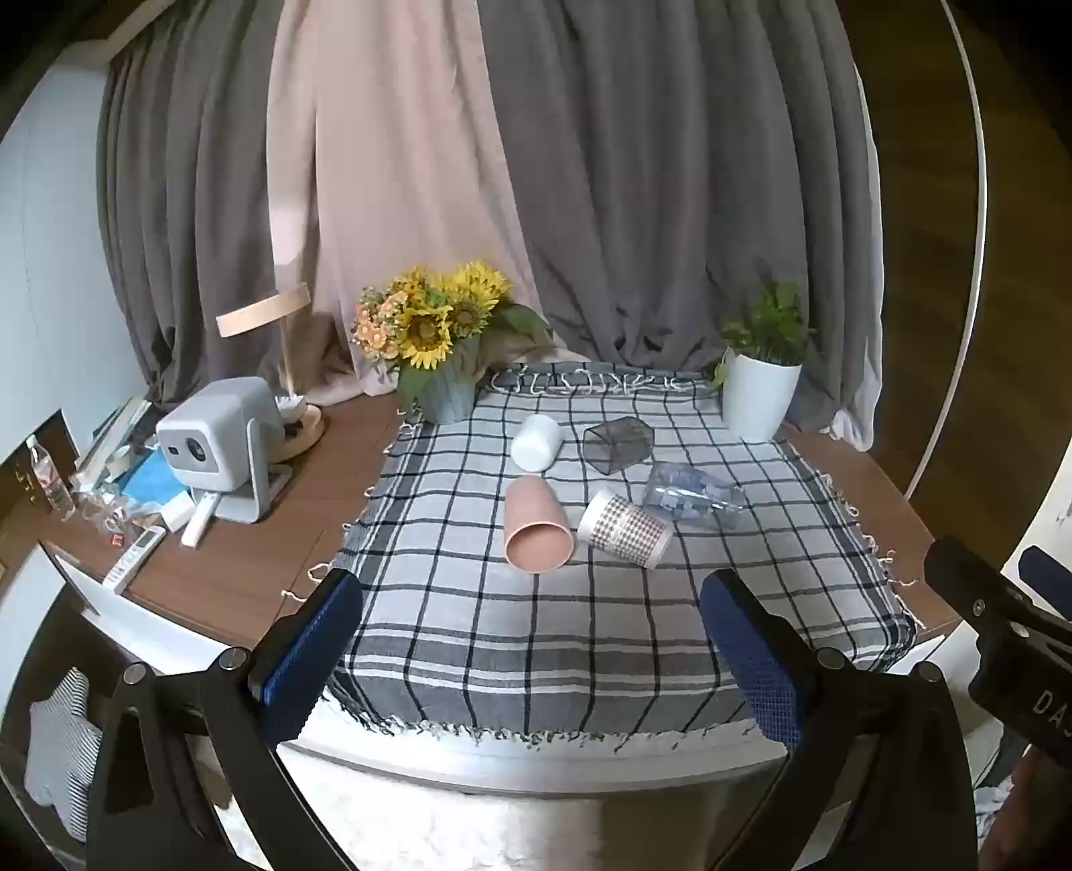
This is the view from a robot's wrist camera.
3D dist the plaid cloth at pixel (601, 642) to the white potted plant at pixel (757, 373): 48.2 cm
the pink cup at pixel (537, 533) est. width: 6.7 cm
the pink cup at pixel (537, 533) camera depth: 45.3 cm
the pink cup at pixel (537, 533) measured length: 11.5 cm
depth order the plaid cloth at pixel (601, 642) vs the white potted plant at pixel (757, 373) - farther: the white potted plant
